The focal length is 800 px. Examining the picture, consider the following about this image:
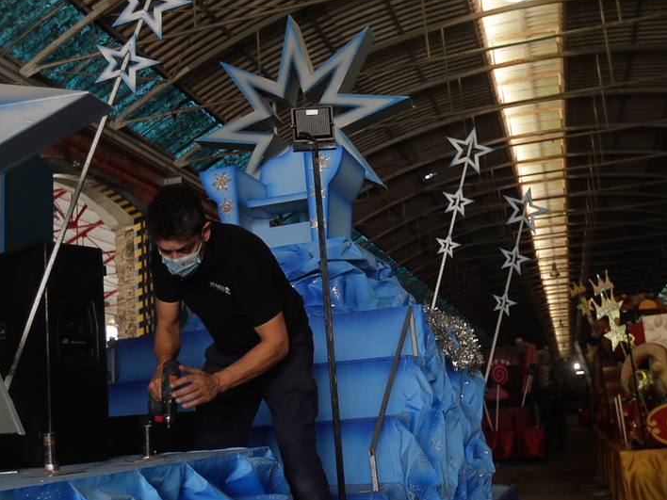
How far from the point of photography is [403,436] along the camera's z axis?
10.4 feet

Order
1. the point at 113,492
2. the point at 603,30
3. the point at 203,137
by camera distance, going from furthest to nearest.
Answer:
the point at 603,30, the point at 203,137, the point at 113,492

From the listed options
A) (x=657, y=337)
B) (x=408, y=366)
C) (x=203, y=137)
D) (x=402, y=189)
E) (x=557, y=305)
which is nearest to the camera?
(x=408, y=366)

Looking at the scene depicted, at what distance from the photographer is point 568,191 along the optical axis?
18.8 meters

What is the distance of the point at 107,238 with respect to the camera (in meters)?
19.1

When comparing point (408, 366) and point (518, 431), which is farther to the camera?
point (518, 431)

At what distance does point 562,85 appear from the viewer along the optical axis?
14.2m

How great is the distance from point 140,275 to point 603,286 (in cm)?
613

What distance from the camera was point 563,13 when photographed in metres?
12.0

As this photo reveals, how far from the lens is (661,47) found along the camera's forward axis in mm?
12603

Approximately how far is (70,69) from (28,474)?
26.5ft

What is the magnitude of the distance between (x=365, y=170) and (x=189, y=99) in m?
6.51

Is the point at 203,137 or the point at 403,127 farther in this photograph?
the point at 403,127

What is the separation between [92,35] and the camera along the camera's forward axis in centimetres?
882

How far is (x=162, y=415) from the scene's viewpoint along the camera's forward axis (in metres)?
2.26

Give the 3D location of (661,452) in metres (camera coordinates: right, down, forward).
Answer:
(3.11, 1.93, 7.63)

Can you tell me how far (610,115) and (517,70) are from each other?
2.55m

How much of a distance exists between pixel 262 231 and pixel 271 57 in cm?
671

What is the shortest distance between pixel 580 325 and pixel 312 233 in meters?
17.7

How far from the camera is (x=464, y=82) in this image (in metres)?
13.7

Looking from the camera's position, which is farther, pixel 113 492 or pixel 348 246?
pixel 348 246

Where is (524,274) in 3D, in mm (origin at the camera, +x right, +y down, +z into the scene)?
(5740, 753, 24290)

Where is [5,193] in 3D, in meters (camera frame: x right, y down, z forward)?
(-3.50, -0.60, 8.37)
